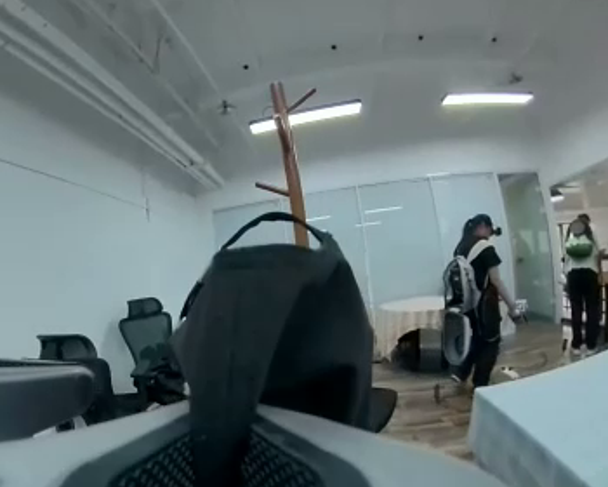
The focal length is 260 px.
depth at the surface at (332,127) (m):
3.83
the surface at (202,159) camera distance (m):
2.84
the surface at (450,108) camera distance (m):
3.84
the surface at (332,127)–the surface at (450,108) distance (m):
1.90
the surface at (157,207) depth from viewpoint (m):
2.65
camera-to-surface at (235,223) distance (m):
3.78
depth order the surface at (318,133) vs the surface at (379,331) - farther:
surface at (318,133)
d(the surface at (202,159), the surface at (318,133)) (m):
1.81
